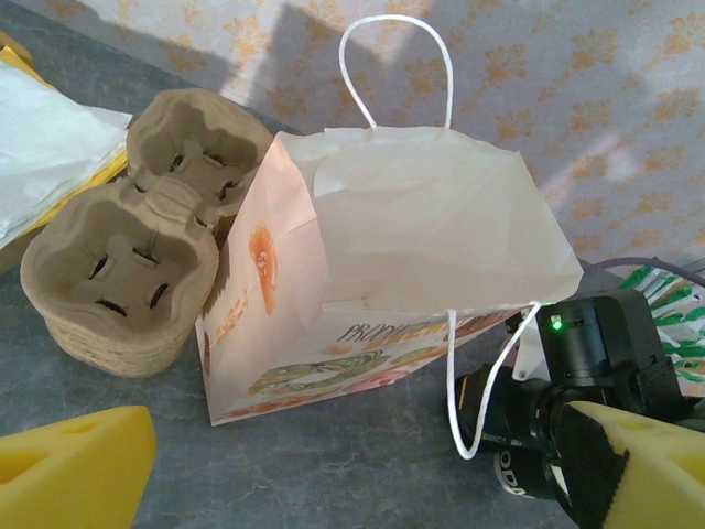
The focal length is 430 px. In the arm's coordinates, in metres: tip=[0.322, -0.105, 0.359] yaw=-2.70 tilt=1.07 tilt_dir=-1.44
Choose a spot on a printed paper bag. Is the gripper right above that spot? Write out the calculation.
Printed paper bag: at (370, 230)
Where the gripper would land: (157, 495)
Error right in the picture ≈ 0.117 m
Error up in the picture ≈ 0.203 m
Picture right, in the arm's axes = (cos(yaw), sin(yaw)) = (cos(-2.70), sin(-2.70)) = (-0.904, -0.427)
Picture up, in the arm's axes = (-sin(yaw), cos(yaw)) = (0.427, -0.904)
Move = error right × picture right + error up × picture up = 0.117 × (-0.904, -0.427) + 0.203 × (0.427, -0.904) = (-0.019, -0.233) m
New position = tip + move = (0.322, -0.105) + (-0.019, -0.233) = (0.303, -0.338) m
Distance to move = √((-0.019)² + (-0.233)²) = 0.234 m
Lined up (within 0.02 m)? 0.234 ≥ 0.02, so no
